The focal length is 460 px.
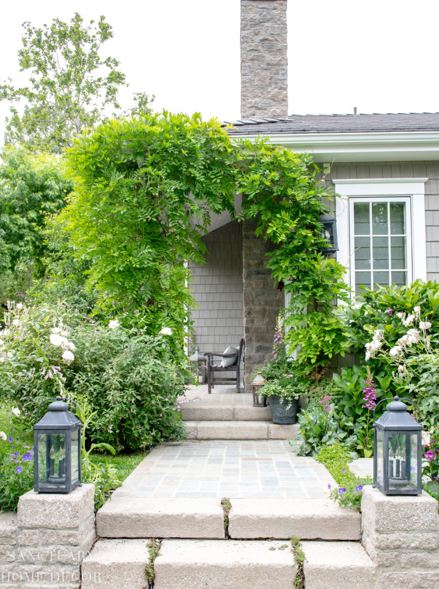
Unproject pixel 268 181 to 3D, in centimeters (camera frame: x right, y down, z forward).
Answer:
(51, -116, 473)

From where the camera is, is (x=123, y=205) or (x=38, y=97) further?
(x=38, y=97)

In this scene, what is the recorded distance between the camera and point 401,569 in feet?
8.73

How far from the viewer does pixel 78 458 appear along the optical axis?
114 inches

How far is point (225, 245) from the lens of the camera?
329 inches

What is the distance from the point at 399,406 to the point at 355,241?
297 centimetres

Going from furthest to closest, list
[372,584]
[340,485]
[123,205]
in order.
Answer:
[123,205]
[340,485]
[372,584]

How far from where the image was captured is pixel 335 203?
17.5ft

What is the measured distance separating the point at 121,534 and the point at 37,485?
0.64m

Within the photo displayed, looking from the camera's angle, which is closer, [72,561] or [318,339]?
[72,561]

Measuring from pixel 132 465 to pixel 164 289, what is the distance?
1919mm

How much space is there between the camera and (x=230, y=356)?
667 centimetres

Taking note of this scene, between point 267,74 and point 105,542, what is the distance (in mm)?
7049

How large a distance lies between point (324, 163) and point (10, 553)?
4.77 metres

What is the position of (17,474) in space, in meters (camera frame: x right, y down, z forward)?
(-1.32, 1.18, 2.99)

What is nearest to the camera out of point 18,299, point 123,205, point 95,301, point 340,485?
point 340,485

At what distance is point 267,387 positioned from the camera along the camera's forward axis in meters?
4.87

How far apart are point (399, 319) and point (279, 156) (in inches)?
80.3

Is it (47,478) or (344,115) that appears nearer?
(47,478)

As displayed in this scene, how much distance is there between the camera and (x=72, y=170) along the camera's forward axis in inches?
192

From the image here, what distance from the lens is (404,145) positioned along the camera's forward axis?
5.08 metres

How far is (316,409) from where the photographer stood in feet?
14.7

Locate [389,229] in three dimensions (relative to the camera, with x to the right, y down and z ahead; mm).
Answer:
(1990, -756, 5363)
